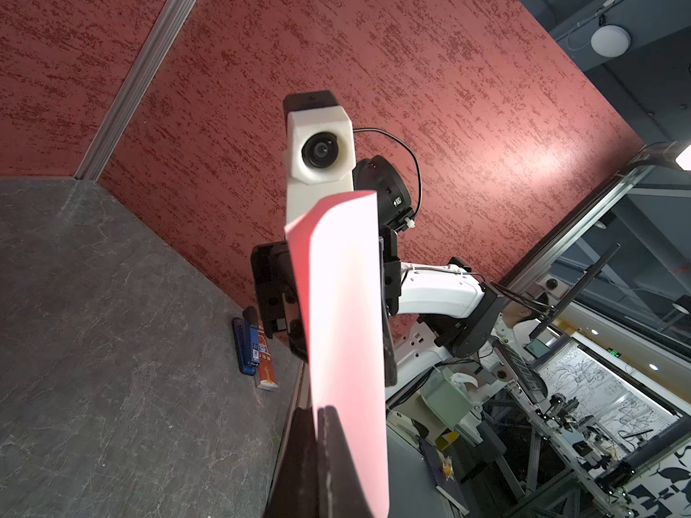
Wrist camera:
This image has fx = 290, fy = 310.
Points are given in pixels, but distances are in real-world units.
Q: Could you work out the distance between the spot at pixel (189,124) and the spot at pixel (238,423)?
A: About 0.654m.
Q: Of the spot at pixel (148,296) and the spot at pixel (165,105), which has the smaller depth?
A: The spot at pixel (148,296).
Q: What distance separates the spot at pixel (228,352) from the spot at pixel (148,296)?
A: About 0.196m.
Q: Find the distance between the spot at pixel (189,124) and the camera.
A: About 0.694m.
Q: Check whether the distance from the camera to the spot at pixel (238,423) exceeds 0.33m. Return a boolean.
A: True
